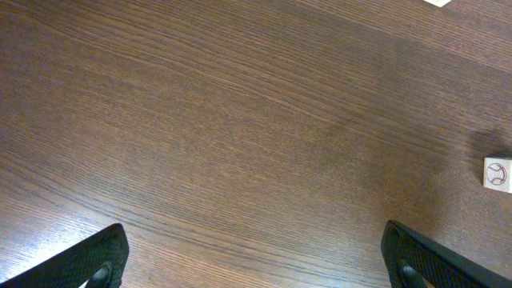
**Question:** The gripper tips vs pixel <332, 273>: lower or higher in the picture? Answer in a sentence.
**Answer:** The gripper tips are higher in the picture.

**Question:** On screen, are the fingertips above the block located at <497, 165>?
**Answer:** No.

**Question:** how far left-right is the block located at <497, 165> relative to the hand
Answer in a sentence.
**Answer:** To be in line with the block located at <497, 165>, the fingertips should slide 23.2 centimetres right.

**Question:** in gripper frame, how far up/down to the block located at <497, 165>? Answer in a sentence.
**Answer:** In the tool frame, the vertical correction needed to align with the block located at <497, 165> is 5.5 centimetres down.

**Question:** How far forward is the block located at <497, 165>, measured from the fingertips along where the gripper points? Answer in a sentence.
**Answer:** The gripper's remaining advance to be level with the block located at <497, 165> is 14.3 centimetres.

